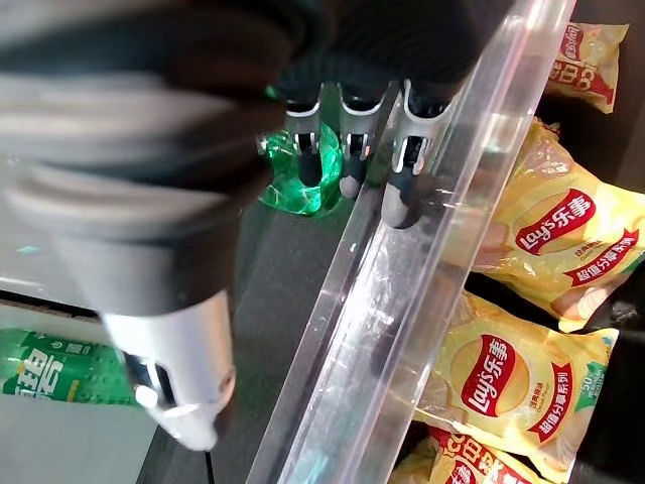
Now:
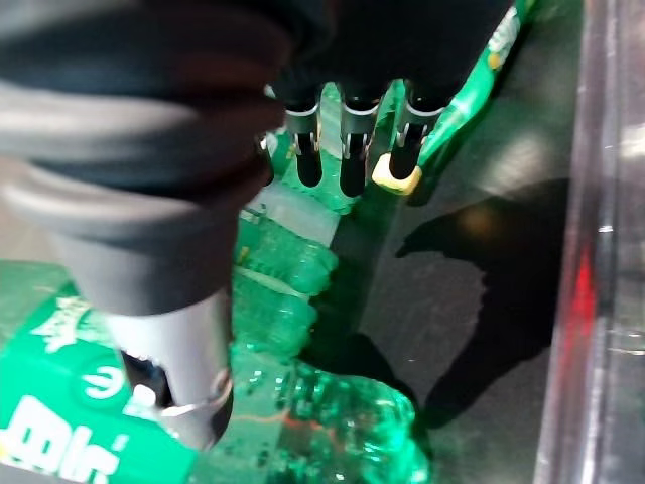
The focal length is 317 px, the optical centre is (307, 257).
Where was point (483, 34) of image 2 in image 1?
on the gripper
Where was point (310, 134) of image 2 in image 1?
on the gripper
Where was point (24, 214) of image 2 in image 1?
on the gripper
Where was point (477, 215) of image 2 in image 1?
out of view
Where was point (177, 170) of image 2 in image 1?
on the gripper
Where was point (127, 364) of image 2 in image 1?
on the gripper
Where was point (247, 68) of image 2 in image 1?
on the gripper
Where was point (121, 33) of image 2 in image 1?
on the gripper
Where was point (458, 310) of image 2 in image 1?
hidden
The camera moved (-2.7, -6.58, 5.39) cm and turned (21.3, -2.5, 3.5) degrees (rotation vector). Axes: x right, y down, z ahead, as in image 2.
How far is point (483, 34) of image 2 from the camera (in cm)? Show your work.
Same point in image 1: it moves with the camera, so can't triangulate
Depth ≈ 7.6 cm
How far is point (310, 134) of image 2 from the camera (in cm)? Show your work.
Same point in image 1: it moves with the camera, so can't triangulate
Depth ≈ 15.5 cm
